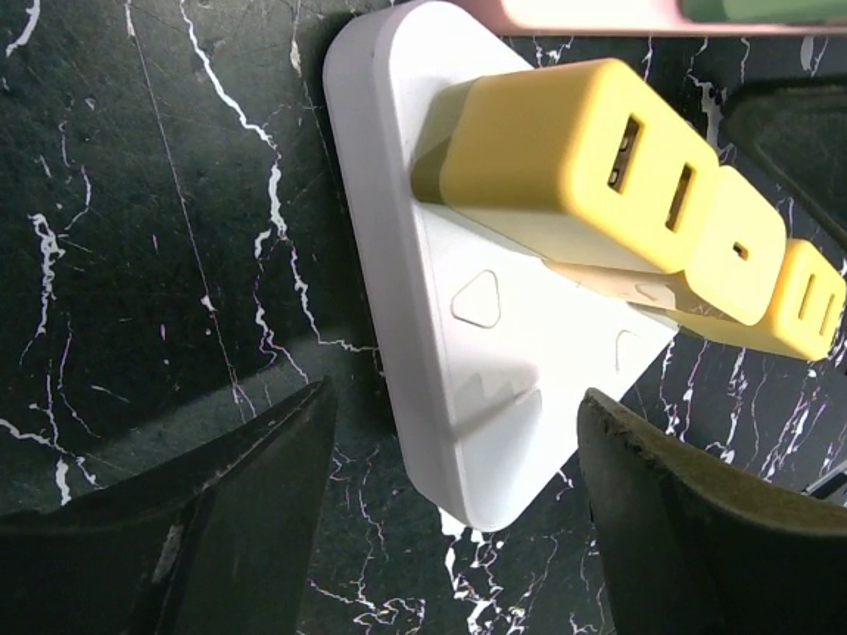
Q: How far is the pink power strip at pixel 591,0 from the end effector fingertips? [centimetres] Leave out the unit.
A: 10.1
